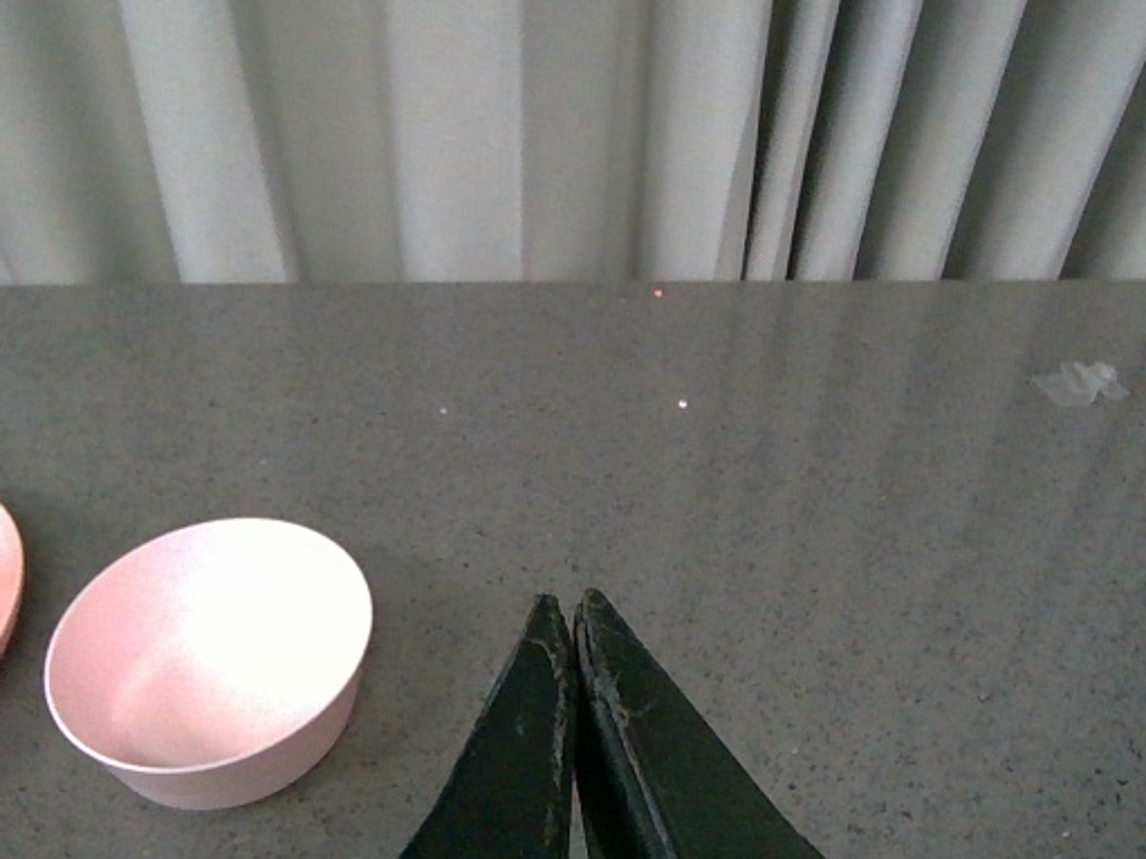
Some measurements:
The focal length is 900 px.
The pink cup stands 3.9 centimeters high.
